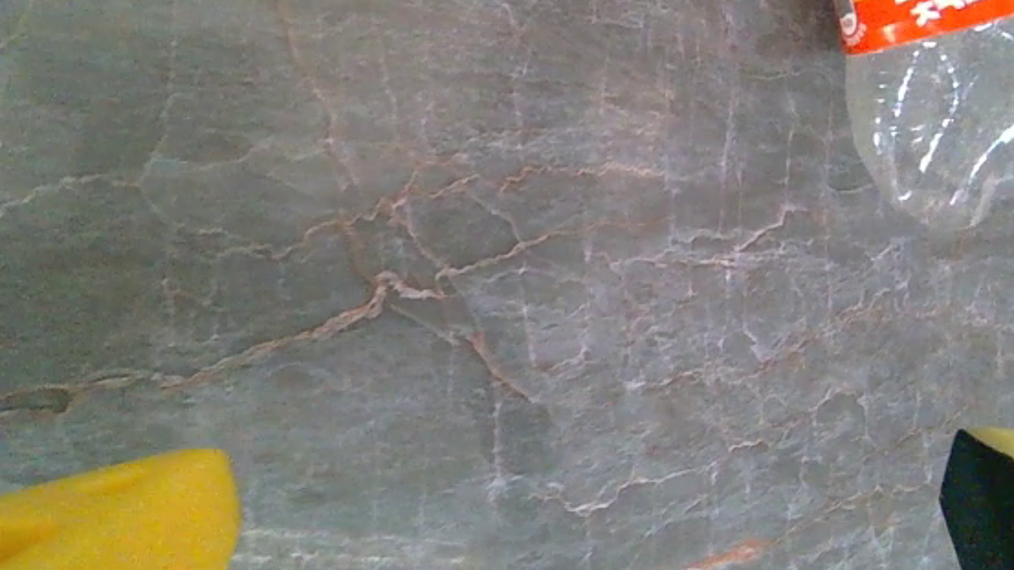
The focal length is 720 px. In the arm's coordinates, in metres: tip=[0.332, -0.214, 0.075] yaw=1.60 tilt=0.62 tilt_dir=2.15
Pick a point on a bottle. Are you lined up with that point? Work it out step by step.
Bottle: pixel (992, 109)
Where the gripper would land if lowered vertically: (428, 335)
Error right in the image ≈ 0.106 m
Error up in the image ≈ 0.044 m
Image right, in the arm's axes = (cos(yaw), sin(yaw)) = (cos(1.60), sin(1.60)) = (-0.029, 1.000)
Image up, in the arm's axes = (-sin(yaw), cos(yaw)) = (-1.000, -0.029)
Move = error right · image right + error up · image up = 0.106 · (-0.029, 1.000) + 0.044 · (-1.000, -0.029) = (-0.047, 0.105) m
Target = tip + move = (0.332, -0.214) + (-0.047, 0.105) = (0.285, -0.109) m
Length of the move = √((-0.047)² + 0.105²) = 0.115 m
Lined up (within 0.02 m)? 0.115 ≥ 0.02, so no
